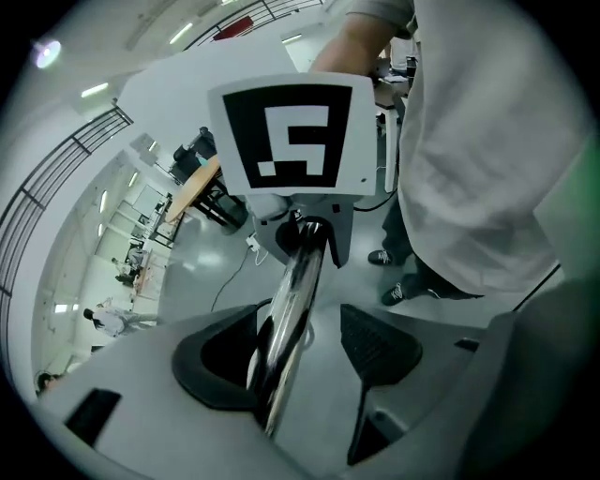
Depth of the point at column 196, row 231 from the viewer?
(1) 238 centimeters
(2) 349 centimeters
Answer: 1
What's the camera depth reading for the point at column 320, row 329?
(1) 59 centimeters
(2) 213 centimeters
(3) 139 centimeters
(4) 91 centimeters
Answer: 4
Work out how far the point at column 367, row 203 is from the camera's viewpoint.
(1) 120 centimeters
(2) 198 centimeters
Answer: 1
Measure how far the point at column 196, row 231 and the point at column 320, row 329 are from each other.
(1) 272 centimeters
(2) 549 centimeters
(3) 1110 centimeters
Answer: 1
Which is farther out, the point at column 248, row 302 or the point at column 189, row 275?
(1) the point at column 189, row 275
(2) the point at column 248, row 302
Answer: 1
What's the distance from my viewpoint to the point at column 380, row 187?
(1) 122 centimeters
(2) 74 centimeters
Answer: 1
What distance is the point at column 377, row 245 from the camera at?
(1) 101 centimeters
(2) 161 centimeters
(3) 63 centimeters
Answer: 1
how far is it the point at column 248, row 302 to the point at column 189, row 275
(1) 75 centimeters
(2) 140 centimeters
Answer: 2
